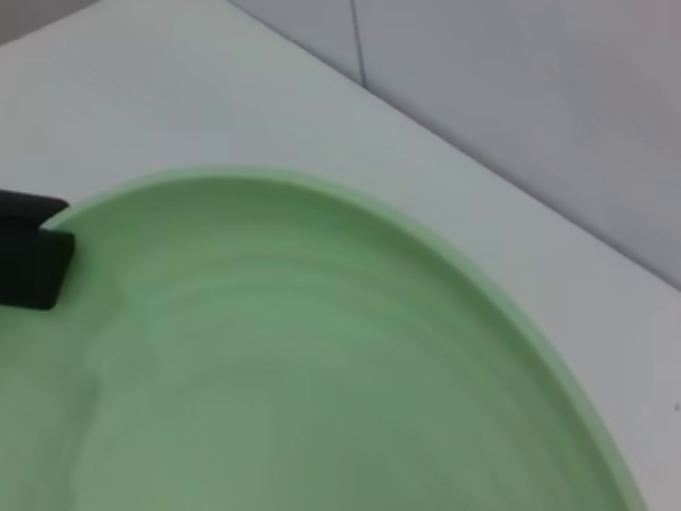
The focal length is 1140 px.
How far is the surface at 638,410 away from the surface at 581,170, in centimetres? About 11.7 centimetres
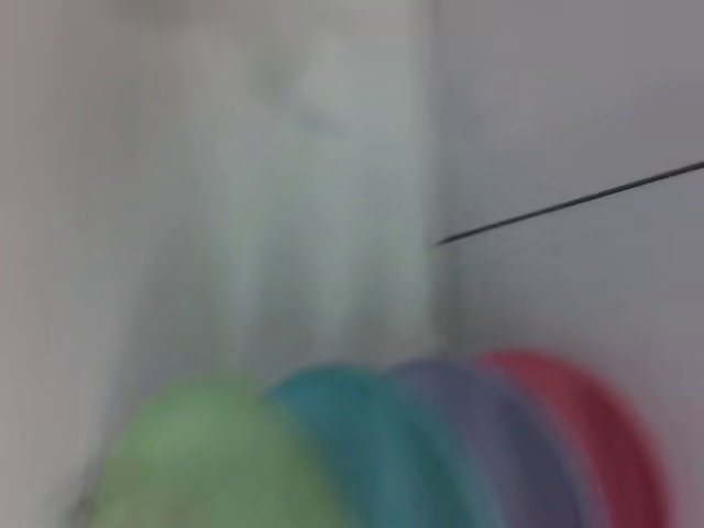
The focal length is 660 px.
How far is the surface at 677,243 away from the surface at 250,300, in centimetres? About 27.3 centimetres
